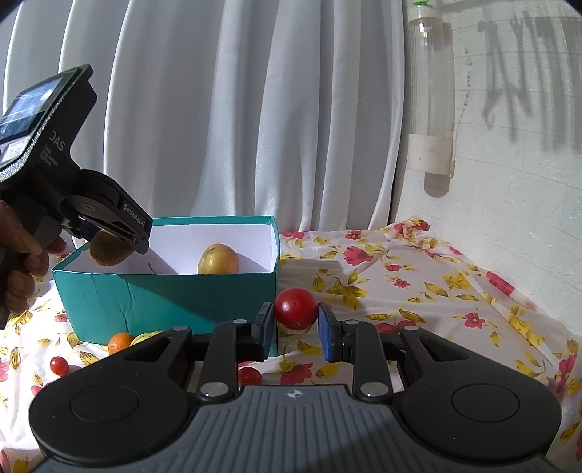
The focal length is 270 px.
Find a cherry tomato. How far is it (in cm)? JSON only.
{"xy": [295, 306], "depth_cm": 13.1}
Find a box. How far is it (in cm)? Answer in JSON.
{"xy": [154, 291], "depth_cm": 24.8}
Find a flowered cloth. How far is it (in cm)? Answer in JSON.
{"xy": [395, 276], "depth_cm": 48.6}
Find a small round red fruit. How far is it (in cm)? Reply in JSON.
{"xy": [249, 375], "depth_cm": 24.4}
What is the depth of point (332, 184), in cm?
63.8
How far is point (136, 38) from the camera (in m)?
0.357
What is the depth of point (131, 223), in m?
0.171
